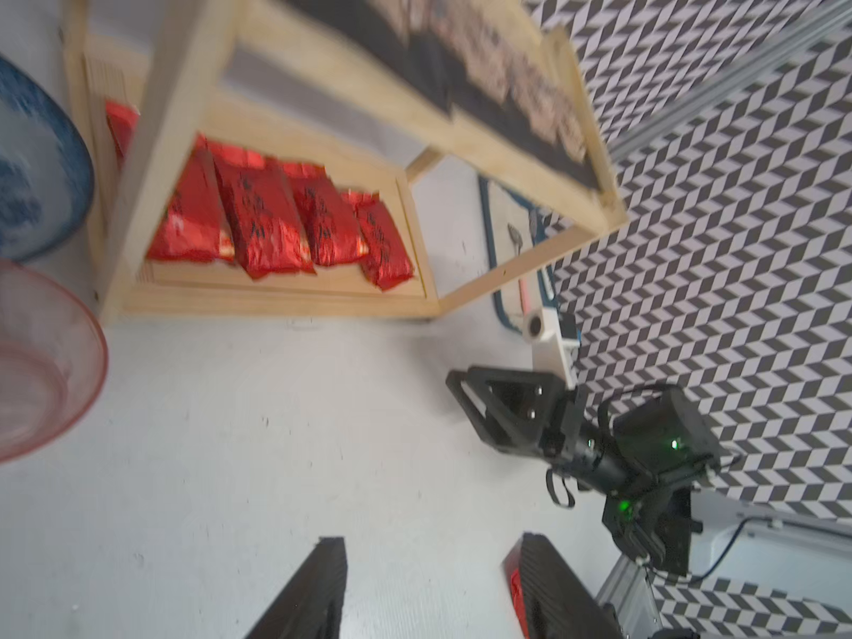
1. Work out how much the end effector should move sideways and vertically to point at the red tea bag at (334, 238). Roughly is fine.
left by 7 centimeters, up by 2 centimeters
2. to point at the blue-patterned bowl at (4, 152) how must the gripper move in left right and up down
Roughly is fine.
left by 22 centimeters, up by 9 centimeters
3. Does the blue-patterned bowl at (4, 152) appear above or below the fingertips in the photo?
above
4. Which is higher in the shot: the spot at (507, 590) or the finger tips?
the finger tips
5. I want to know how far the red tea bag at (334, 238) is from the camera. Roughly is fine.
31 centimeters
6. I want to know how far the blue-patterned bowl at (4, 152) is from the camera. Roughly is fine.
19 centimeters
